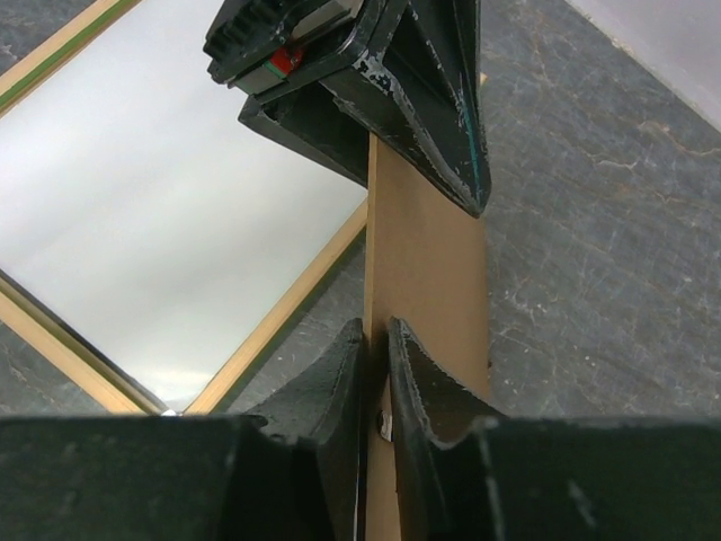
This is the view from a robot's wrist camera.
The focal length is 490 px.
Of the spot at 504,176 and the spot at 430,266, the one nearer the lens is the spot at 430,266.
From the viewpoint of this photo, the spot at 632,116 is 490 mm away.
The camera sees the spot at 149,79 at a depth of 467 mm.
